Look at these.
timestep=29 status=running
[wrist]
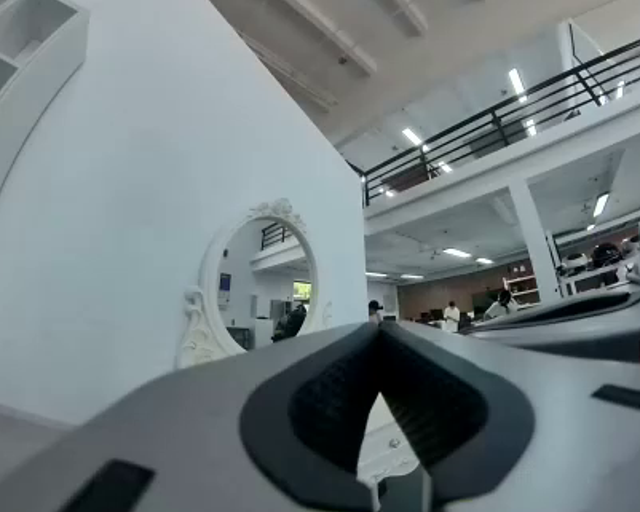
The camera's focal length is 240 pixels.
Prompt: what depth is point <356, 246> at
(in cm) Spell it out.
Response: one hundred forty-seven centimetres

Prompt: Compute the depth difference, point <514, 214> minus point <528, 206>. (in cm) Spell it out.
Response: one hundred forty centimetres

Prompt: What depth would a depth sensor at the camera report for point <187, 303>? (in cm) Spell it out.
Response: eighty-six centimetres

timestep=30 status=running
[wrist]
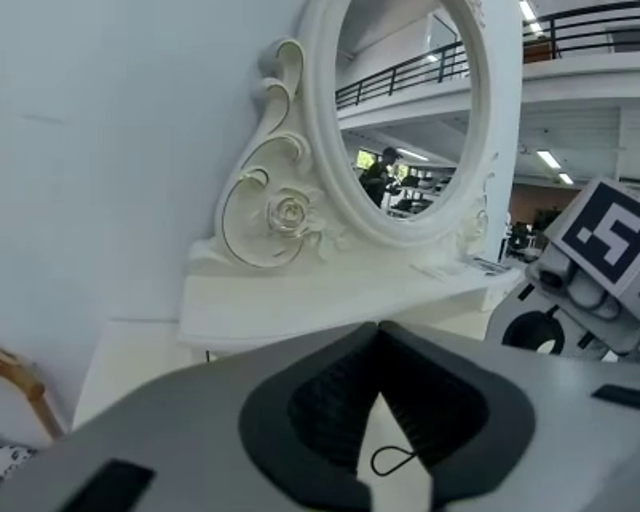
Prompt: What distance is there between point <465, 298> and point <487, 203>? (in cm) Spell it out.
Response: twenty-nine centimetres

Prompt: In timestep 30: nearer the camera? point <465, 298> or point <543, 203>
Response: point <465, 298>

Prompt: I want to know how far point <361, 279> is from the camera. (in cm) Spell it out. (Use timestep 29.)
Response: one hundred forty-three centimetres

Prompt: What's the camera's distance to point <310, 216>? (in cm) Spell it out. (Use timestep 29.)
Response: one hundred twenty-nine centimetres

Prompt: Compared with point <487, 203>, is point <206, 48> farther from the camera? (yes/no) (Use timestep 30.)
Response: no

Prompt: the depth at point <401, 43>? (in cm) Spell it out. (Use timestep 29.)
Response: three hundred forty-eight centimetres

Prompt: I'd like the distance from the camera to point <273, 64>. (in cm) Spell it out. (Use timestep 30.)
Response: twenty-six centimetres

